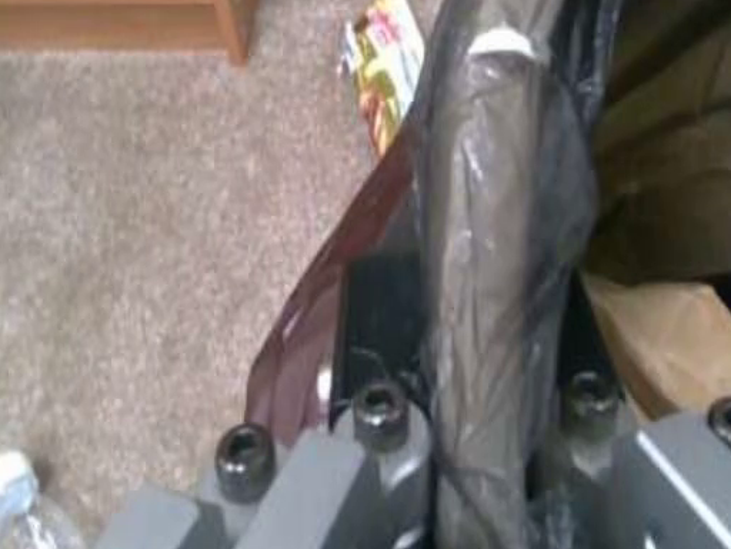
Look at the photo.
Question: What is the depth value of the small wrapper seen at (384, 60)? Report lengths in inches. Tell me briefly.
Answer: Somewhere near 23.9 inches.

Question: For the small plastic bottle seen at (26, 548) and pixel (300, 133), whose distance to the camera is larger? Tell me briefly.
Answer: Pixel (300, 133) is the farther one.

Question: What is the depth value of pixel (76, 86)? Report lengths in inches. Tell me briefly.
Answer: Estimated at 26.4 inches.

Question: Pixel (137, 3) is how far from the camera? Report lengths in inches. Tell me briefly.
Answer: About 25.2 inches.

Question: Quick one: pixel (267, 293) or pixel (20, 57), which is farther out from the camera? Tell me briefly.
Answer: My answer is pixel (20, 57).

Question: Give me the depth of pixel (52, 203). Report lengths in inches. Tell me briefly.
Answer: Roughly 24.6 inches from the viewpoint.

